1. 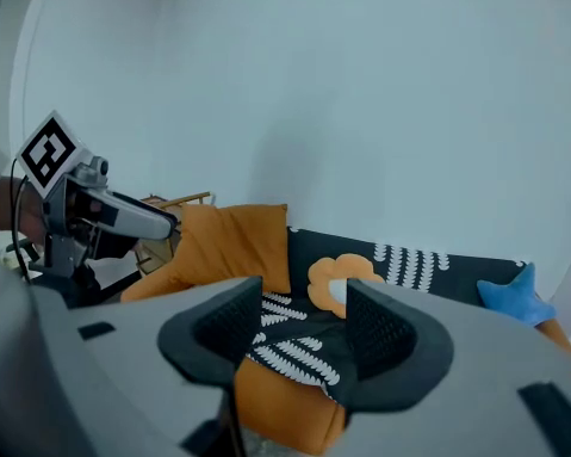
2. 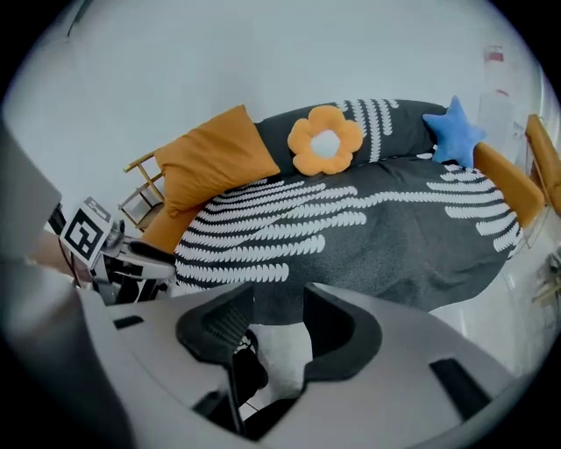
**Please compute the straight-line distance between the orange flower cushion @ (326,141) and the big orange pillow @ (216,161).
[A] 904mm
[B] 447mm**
B

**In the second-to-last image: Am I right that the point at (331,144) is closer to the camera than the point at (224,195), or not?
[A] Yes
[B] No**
A

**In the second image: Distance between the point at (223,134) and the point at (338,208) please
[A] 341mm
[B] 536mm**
B

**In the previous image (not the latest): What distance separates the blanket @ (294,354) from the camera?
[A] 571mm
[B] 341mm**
A

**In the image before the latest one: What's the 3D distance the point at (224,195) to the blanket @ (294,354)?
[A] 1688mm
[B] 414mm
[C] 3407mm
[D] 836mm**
D

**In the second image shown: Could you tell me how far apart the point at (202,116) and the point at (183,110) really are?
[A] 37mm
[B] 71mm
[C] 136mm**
C

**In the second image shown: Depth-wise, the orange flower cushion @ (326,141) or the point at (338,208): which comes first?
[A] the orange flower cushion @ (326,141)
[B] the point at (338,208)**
B

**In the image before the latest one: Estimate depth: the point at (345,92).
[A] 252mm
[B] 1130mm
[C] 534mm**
C

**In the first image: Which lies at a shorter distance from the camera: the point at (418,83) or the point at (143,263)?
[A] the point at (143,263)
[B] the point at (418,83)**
B

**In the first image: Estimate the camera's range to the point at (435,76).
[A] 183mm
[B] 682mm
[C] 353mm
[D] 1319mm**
C

